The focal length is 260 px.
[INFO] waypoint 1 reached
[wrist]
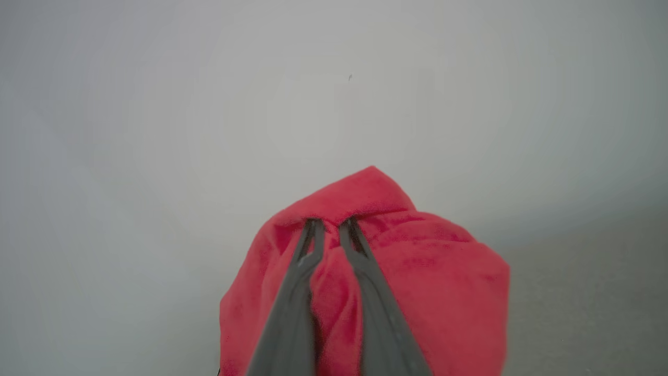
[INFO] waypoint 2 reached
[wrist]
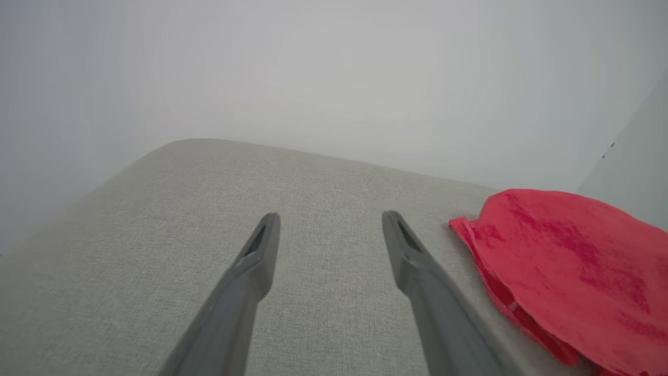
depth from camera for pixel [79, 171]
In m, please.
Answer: 0.657 meters.
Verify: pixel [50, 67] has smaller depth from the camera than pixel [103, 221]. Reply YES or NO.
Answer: NO.
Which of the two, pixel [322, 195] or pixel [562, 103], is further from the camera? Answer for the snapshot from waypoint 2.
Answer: Pixel [562, 103].
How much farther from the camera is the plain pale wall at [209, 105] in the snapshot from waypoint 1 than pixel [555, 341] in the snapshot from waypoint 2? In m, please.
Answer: 0.246 meters.
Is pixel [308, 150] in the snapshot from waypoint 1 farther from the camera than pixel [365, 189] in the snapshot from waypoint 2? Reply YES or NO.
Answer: YES.
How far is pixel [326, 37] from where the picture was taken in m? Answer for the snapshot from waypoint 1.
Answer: 0.385 meters.
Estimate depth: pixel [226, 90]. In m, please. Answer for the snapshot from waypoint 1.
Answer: 0.437 meters.
